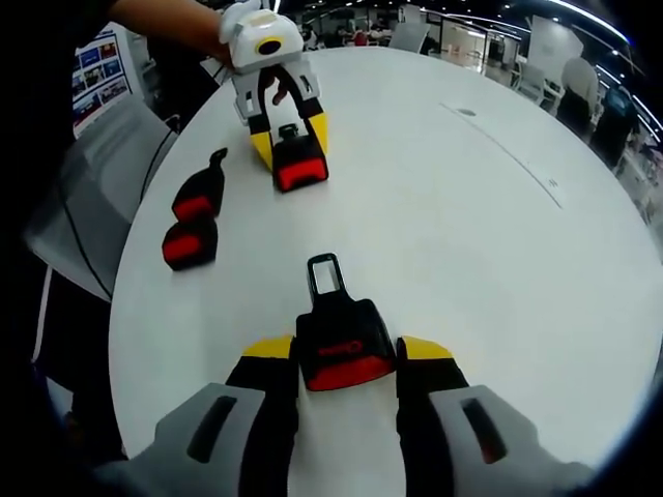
Let me know the depth of the spot at (x=181, y=150). (Unit: inches) Number only.
13.4
camera to the spot at (x=326, y=96) distance pls
(Unit: inches) Number only.
15.2
Checking: how far is the spot at (x=456, y=180) from my camera right now (inches)? Number only.
8.1
What's the depth of the spot at (x=328, y=412) in this frame (inches)? Number only.
4.0
What depth would a depth sensor at the camera report for the spot at (x=288, y=228) (inches)? Number only.
7.3
